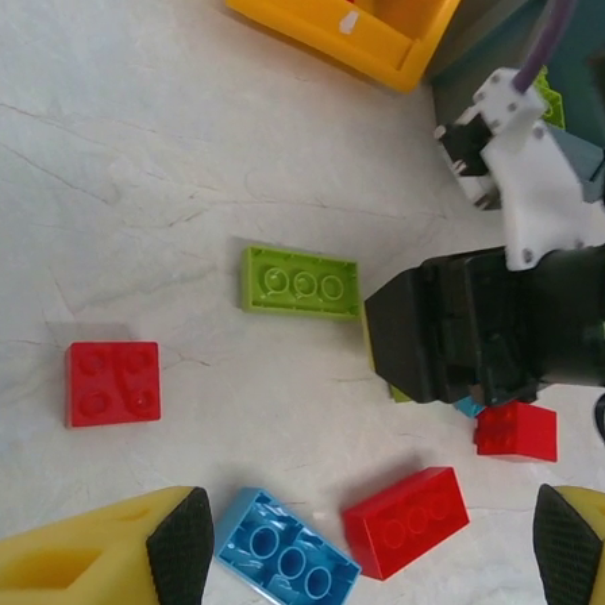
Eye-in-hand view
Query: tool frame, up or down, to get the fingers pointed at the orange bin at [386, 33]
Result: up
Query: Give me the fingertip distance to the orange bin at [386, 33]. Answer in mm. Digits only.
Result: 287
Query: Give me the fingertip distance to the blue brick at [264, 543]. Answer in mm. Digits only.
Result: 148
